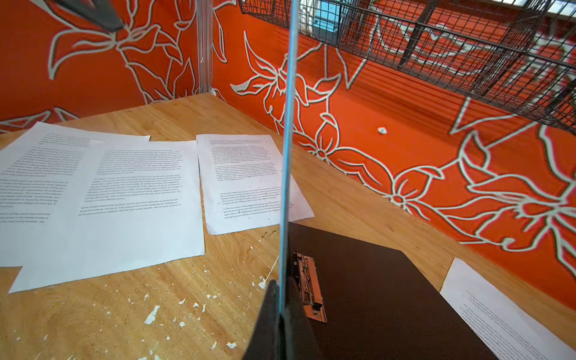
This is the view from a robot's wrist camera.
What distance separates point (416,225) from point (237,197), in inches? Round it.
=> Roughly 16 inches in a straight line.
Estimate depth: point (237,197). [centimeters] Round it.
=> Somewhere near 41 centimeters.
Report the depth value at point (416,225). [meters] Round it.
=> Roughly 0.47 meters from the viewpoint.
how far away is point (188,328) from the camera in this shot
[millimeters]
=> Looks like 242 millimeters.
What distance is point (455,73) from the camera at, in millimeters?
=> About 361 millimeters.
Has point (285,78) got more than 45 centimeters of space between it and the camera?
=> yes
